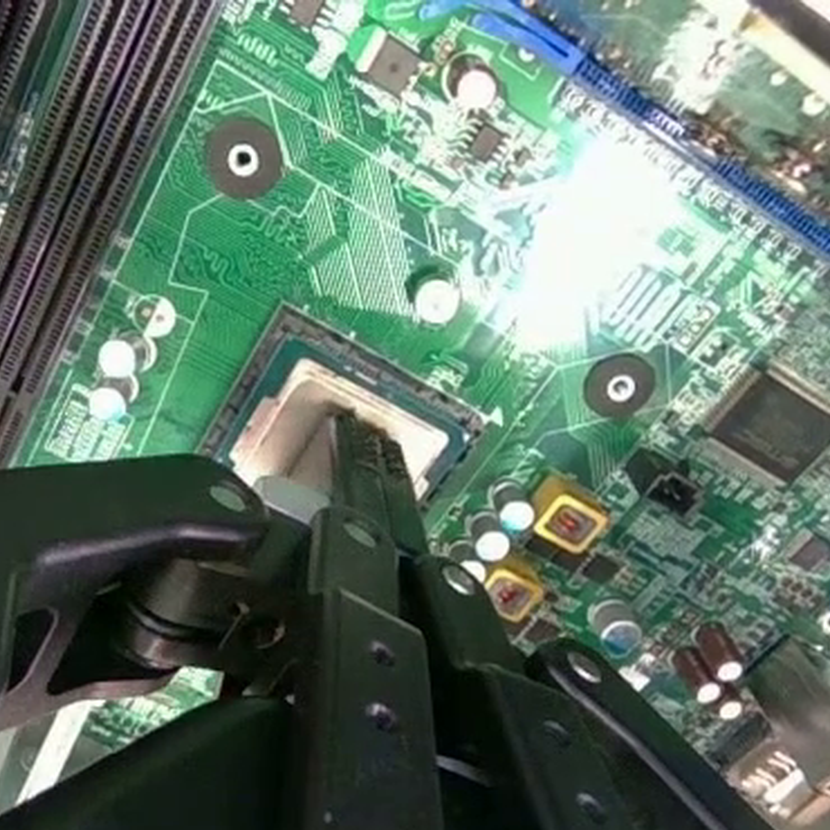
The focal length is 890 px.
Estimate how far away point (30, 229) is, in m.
0.140
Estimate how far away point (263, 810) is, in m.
0.074
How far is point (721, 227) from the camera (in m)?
0.141
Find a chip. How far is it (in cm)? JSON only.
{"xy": [772, 425], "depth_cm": 15.7}
